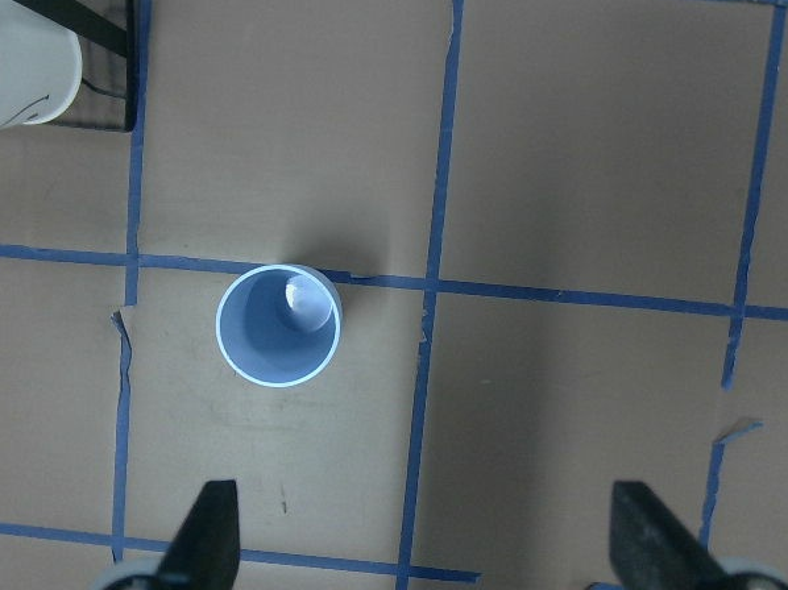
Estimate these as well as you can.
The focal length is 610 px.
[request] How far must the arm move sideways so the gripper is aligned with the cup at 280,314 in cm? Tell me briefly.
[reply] Looks like 8.8 cm left.
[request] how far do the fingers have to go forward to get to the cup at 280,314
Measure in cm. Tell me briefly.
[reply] 32.5 cm or so.
